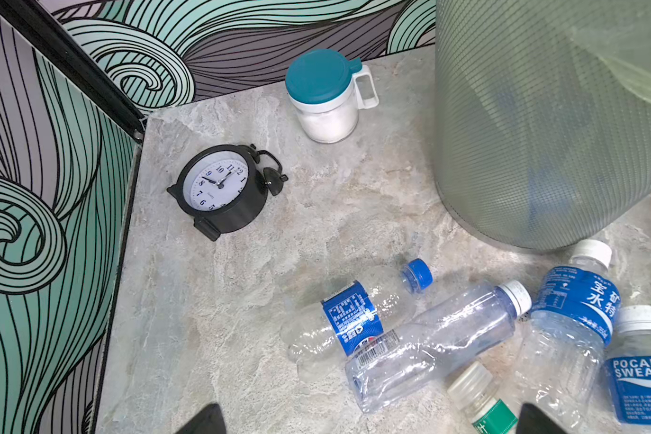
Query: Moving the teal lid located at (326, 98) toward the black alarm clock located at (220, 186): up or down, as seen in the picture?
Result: down
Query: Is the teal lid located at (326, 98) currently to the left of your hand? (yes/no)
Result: Yes
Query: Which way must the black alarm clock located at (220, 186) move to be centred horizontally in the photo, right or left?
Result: right
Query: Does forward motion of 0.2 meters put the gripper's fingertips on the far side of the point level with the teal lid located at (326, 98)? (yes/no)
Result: No
